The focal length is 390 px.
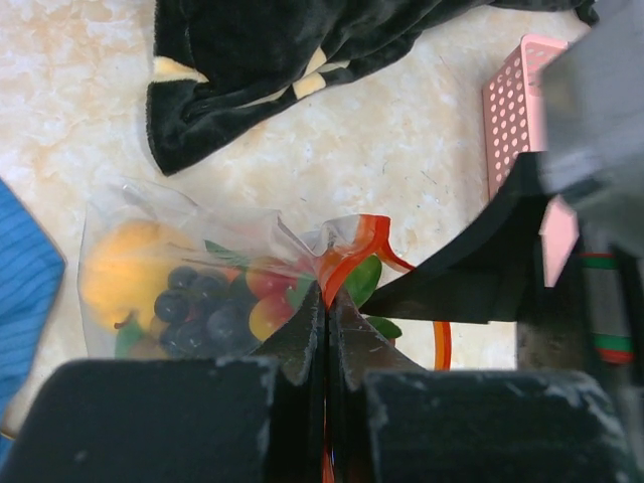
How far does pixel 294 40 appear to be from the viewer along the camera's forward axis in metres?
0.354

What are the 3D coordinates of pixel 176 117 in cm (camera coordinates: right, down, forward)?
(-14.7, -12.2, 38.1)

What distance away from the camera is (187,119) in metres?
0.388

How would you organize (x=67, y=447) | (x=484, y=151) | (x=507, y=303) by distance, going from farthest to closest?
(x=484, y=151) > (x=507, y=303) > (x=67, y=447)

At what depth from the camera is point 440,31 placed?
1.649 feet

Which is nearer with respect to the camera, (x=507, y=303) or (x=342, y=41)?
(x=507, y=303)

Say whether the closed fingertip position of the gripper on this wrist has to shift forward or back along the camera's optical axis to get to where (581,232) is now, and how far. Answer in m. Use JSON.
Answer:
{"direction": "back", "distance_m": 0.027}

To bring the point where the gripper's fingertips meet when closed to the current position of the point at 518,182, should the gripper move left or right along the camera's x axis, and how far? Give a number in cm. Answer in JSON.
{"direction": "right", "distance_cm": 6.2}

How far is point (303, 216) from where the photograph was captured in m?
0.409

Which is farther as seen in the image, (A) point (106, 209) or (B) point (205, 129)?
(B) point (205, 129)

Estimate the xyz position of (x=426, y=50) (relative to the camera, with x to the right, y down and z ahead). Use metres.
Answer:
(0.125, -0.241, 0.491)

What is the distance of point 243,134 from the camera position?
1.340ft

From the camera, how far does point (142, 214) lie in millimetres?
368

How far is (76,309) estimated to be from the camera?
34.0 centimetres

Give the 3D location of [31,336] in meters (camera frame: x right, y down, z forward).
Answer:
(-0.239, 0.076, 0.314)

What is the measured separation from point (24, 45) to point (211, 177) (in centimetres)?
21.3

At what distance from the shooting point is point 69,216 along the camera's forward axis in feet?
1.156

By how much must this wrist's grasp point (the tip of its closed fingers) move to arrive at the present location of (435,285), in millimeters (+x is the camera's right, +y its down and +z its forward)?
(47, 0, 25)

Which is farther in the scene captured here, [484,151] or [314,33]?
[484,151]

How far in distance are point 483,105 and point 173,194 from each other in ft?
1.268

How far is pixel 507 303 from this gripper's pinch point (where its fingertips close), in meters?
0.089

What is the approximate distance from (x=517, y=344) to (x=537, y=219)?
7.8cm

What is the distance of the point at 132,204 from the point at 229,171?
97 millimetres

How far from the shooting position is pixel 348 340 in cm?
9.2

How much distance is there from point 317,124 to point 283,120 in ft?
0.124

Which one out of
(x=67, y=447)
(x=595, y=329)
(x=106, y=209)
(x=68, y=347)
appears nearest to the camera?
(x=67, y=447)

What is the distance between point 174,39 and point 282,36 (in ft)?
0.367
